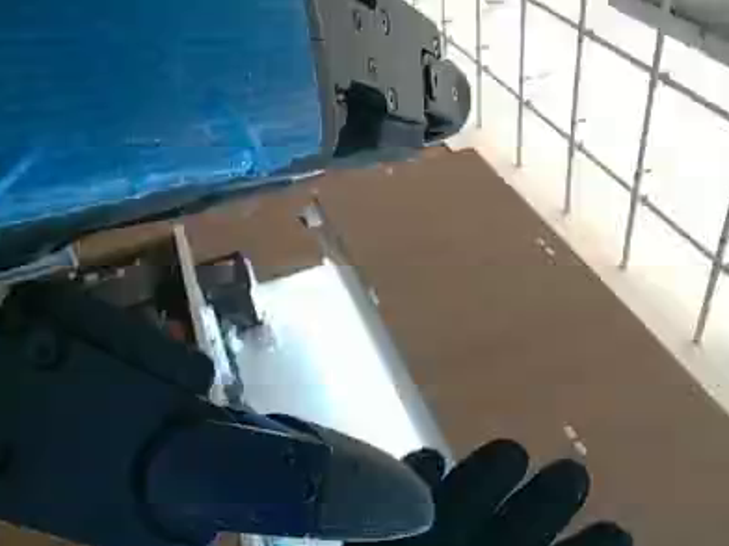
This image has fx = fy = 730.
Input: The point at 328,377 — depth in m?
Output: 2.72
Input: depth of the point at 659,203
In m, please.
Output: 3.19
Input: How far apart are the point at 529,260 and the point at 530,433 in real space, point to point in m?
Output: 0.87
